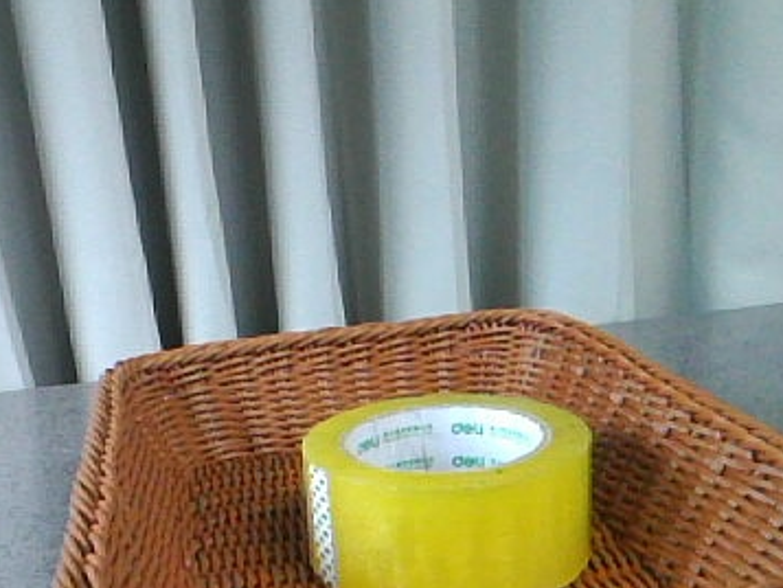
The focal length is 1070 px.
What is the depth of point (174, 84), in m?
0.682
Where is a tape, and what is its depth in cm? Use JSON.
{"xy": [444, 496], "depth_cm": 36.5}
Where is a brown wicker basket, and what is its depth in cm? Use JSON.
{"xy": [751, 560], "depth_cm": 35.4}
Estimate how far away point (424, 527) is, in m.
0.370
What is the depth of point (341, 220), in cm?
73.4
